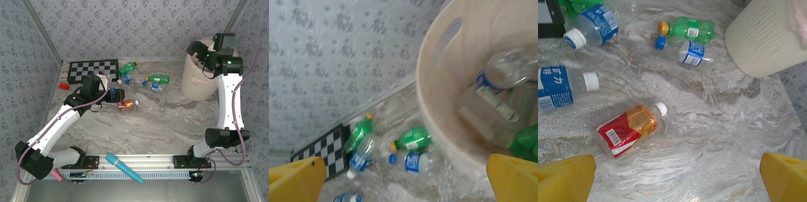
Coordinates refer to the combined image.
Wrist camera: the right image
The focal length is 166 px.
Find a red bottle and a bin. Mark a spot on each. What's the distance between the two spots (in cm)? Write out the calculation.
Red bottle: at (628, 128), depth ≈ 25.9 cm
Bin: at (765, 38), depth ≈ 42.0 cm
Offset across the image ≈ 36.8 cm
Depth offset = 42.0 - 25.9 = 16.1 cm
Straight-line distance = √(offset across the image² + depth offset²) = √(36.8² + 16.1²) = 40.2 cm
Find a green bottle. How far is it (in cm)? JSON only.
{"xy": [691, 29], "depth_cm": 40.2}
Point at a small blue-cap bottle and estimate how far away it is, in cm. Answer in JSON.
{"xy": [691, 54], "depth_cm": 38.4}
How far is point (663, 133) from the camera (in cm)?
34.7
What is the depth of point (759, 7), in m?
0.42
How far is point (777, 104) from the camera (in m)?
0.57
